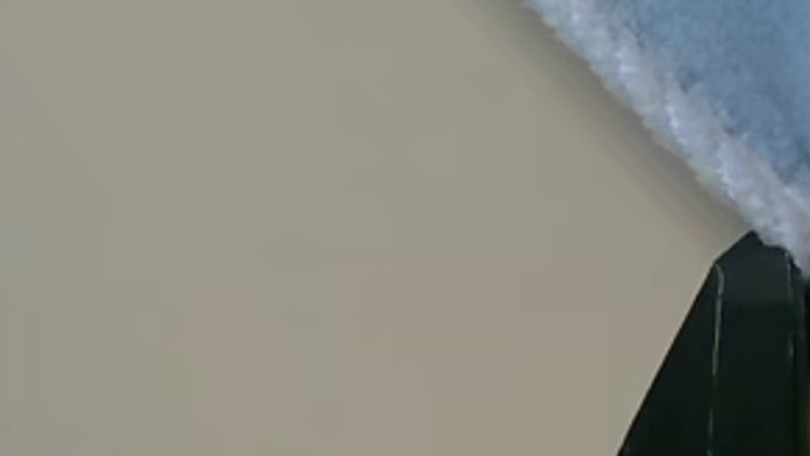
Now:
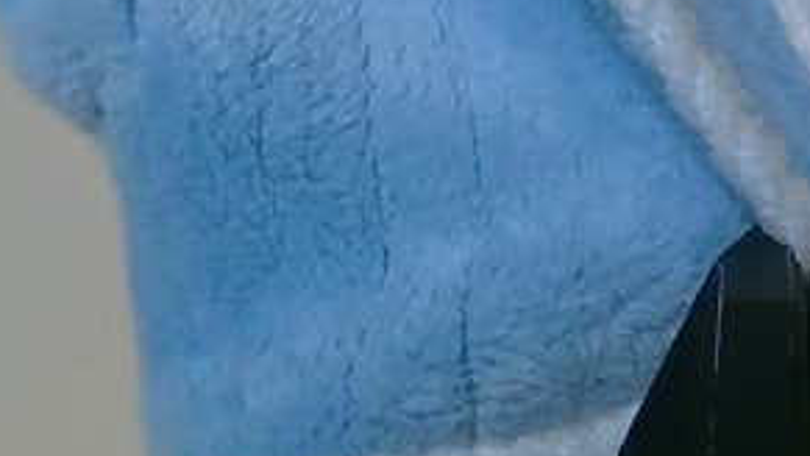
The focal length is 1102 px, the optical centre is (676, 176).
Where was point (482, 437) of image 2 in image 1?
hidden
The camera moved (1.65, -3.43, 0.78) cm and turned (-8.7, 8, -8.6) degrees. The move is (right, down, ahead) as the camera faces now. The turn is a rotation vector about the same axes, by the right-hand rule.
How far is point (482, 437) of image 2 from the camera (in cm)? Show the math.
In image 1: hidden, so can't triangulate
Depth ≈ 13.4 cm
